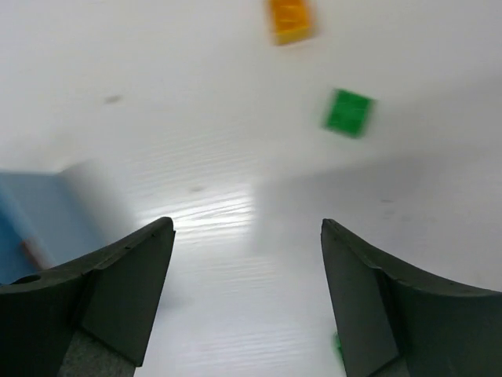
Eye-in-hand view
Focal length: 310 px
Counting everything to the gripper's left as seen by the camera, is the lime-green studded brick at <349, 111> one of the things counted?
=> no
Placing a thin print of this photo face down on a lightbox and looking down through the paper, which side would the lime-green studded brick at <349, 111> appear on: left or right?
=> left
